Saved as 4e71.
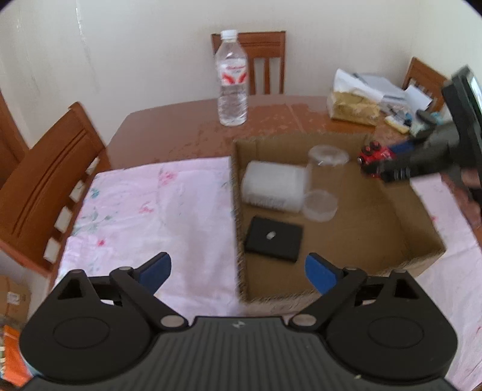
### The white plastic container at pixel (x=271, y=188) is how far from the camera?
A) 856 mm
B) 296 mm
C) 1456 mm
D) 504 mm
B) 296 mm

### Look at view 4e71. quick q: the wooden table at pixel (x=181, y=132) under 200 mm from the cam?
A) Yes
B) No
B) No

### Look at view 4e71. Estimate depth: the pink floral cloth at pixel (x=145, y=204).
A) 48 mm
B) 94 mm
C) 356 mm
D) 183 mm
C) 356 mm

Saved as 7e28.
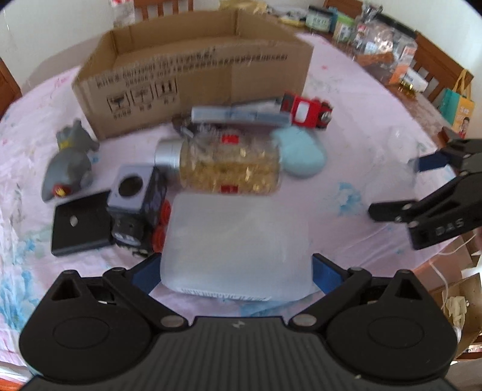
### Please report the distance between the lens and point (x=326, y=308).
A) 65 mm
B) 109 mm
A) 65 mm

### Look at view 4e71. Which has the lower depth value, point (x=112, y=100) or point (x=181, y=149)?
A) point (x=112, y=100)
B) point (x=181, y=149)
B) point (x=181, y=149)

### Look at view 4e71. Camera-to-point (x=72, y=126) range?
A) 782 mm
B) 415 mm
B) 415 mm

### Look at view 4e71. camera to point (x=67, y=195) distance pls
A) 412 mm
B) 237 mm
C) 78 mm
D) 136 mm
A) 412 mm

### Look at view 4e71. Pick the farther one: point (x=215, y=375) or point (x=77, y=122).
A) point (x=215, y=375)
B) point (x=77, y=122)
B) point (x=77, y=122)

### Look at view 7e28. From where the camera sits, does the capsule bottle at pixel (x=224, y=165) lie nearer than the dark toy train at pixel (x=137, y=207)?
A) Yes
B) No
B) No

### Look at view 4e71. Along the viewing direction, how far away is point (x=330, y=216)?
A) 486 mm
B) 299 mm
B) 299 mm

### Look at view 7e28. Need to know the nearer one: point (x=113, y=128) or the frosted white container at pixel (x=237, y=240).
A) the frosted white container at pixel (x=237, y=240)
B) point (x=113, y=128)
A) the frosted white container at pixel (x=237, y=240)

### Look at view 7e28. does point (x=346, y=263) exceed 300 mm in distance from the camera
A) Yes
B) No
B) No

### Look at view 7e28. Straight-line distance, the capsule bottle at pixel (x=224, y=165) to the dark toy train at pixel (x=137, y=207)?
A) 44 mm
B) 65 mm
B) 65 mm

